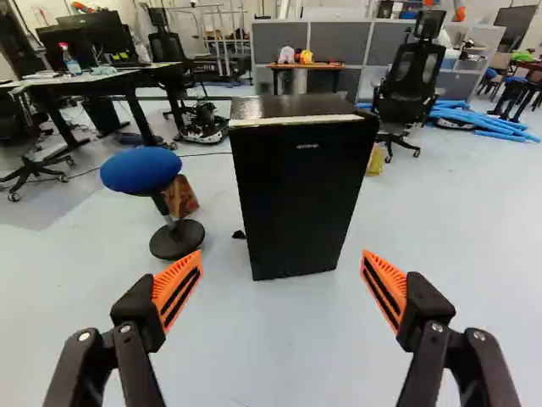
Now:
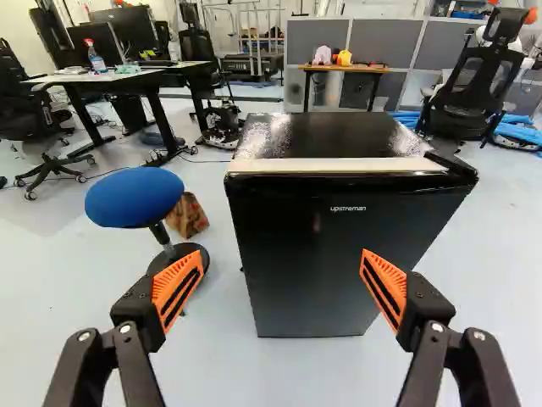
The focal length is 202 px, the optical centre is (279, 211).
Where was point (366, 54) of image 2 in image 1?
[325, 53]
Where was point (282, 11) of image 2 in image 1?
[245, 13]
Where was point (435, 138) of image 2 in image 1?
[385, 122]
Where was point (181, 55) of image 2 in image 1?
[152, 57]
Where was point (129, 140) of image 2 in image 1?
[104, 141]
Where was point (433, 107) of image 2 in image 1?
[381, 96]
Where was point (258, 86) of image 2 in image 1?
[228, 86]
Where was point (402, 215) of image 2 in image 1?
[342, 151]
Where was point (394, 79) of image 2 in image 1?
[351, 75]
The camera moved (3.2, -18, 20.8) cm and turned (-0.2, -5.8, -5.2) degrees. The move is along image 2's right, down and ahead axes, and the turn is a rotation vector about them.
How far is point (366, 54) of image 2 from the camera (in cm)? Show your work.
Match in image 1: (325, 53)
Lens distortion: small
Corrected for the turn = (325, 53) rotated by (0.2, 5.8, 5.2) degrees = (362, 53)
Shift in x = 362 - 366 = -4 px, too small to triangulate
Estimated depth ≈ 245.5 cm
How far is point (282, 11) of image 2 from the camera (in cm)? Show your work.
Match in image 1: (245, 13)
Lens distortion: small
Corrected for the turn = (245, 13) rotated by (0.2, 5.8, 5.2) degrees = (284, 12)
Shift in x = 284 - 282 = 2 px, too small to triangulate
Estimated depth ≈ 464.6 cm
